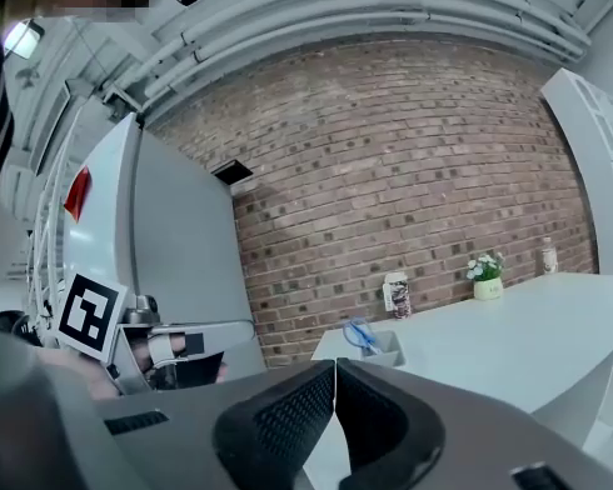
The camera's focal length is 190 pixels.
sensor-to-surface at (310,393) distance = 7.4 centimetres.
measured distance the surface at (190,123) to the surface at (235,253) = 105.8 centimetres.
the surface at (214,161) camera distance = 102.4 centimetres.
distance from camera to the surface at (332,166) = 83.9 centimetres.
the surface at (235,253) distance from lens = 82.3 centimetres.
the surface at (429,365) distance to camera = 31.1 centimetres.
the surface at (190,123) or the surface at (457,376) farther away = The surface at (190,123).
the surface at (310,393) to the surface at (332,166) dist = 88.4 centimetres.
